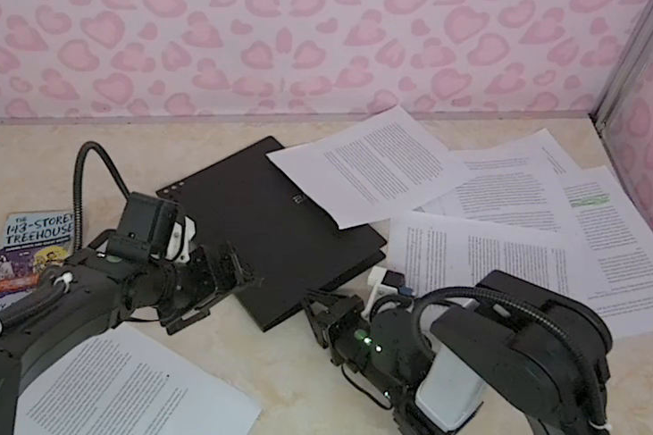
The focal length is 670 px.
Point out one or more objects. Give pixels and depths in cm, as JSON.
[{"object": "white sheet green header", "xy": [630, 265], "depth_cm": 103.0}]
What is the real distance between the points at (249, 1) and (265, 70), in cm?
14.0
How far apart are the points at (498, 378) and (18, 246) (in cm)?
73.4
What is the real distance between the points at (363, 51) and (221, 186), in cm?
34.0
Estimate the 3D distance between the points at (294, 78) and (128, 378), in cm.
59.1
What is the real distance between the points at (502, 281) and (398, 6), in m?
0.59
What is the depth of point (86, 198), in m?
0.74
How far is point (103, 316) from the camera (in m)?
0.64
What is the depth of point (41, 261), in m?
1.01
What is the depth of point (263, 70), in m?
1.18
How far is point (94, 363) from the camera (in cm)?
93.6
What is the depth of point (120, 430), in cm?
87.4
